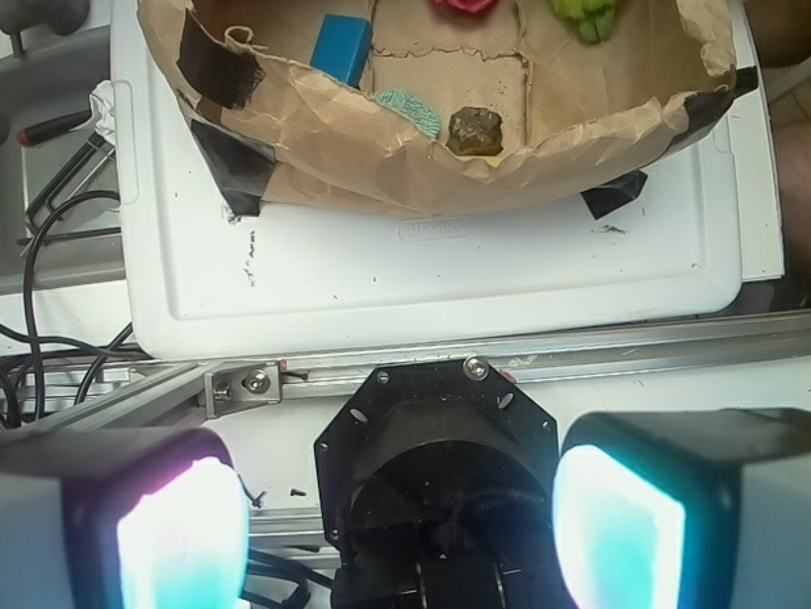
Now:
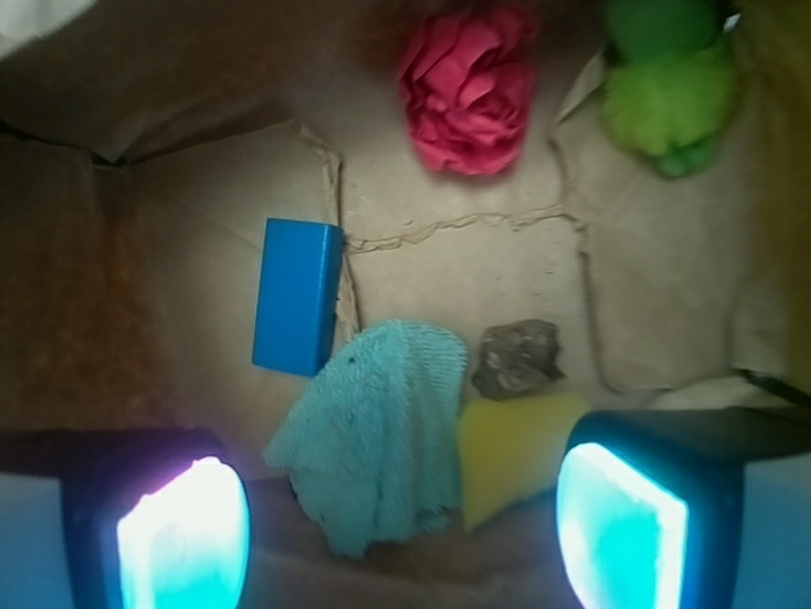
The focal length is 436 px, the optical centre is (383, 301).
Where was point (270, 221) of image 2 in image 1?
[327, 16]
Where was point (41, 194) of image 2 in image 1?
out of view
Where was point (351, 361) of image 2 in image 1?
hidden
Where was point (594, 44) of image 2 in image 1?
out of view
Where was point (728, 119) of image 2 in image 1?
[622, 1]
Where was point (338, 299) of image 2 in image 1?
[361, 78]
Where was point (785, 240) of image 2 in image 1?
[652, 79]
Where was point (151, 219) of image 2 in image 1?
[240, 11]
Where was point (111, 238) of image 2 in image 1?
[215, 12]
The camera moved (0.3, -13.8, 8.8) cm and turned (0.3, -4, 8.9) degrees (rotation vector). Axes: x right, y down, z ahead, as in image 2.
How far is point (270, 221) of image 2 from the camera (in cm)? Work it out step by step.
Same point in image 1: (327, 16)
Lens distortion: too large to triangulate
Depth by eye ≈ 17.7 cm
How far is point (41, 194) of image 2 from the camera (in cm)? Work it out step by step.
Same point in image 1: out of view, so can't triangulate
Depth by eye ≈ 14.2 cm
